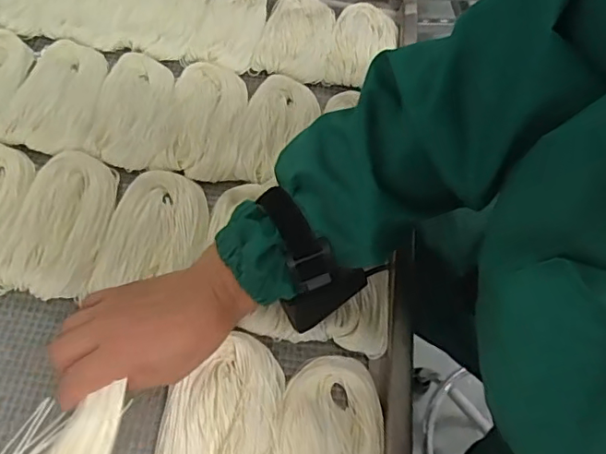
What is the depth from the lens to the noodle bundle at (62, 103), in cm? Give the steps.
Edges: (74, 42), (37, 151)
Actual size parallel to the image plane ≈ 12.1 cm
Size in the image = √((74 − 37)² + (151 − 42)²) = 115 px
Focal length ≈ 550 px
Depth = focal length × actual size ÷ size in the image = 550 × 12.1 ÷ 115 = 57.9 cm
